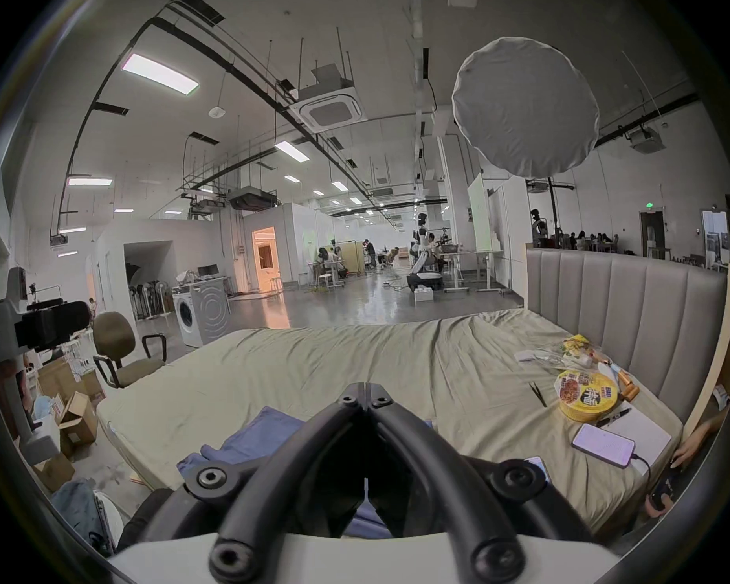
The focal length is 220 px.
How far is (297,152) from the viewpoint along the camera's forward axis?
424.4 centimetres

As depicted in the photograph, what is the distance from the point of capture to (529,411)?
1.328 feet

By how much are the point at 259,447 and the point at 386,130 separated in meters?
8.210

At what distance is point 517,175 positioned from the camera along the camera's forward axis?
1017mm

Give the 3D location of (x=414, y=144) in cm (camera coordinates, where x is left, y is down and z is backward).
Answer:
(-179.8, -534.2, -682.1)

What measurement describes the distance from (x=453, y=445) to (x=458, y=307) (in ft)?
9.615

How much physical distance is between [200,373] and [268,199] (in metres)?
7.682

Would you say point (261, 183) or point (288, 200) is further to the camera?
point (288, 200)

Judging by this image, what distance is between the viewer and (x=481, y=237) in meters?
3.881

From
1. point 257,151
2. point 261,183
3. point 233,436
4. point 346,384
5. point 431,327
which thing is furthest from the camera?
point 261,183

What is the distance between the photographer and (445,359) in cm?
76.2

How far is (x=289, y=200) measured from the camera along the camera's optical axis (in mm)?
7938

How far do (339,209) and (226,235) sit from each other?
4.426 meters

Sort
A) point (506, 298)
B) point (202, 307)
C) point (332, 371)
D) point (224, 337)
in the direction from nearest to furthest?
point (332, 371) < point (224, 337) < point (202, 307) < point (506, 298)

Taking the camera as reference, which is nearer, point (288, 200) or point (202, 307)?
point (202, 307)

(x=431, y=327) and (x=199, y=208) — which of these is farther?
(x=199, y=208)

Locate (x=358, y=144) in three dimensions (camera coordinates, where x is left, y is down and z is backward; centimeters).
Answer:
(22.7, -537.3, -699.2)

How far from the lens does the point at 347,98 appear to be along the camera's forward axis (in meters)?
2.497

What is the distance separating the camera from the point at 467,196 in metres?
5.431

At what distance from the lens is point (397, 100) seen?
15.457 feet

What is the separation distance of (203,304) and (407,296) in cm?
341.8

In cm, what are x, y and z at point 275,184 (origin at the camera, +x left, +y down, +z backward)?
(342.8, -407.5, -744.6)

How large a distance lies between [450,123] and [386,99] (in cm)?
194.9
